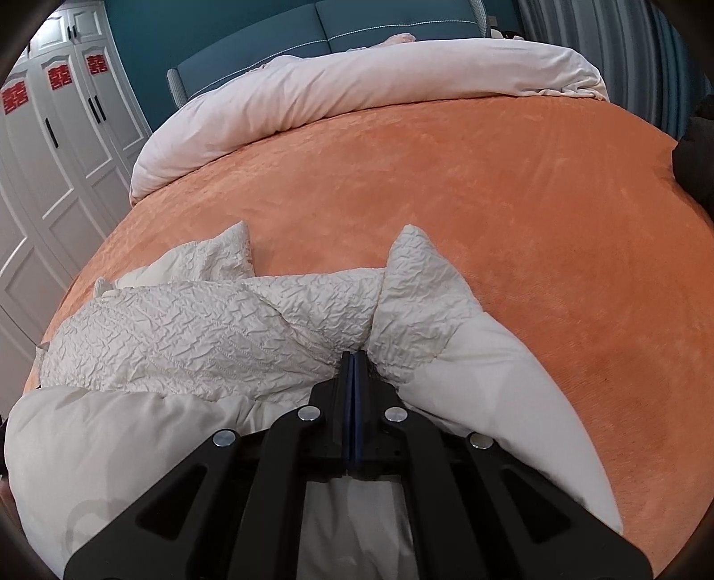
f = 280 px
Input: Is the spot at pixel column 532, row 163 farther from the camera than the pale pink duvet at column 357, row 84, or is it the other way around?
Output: Farther: the pale pink duvet at column 357, row 84
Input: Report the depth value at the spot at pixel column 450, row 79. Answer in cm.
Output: Depth: 49.5 cm.
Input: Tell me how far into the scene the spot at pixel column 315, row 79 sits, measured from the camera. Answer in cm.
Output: Roughly 53.4 cm from the viewpoint.
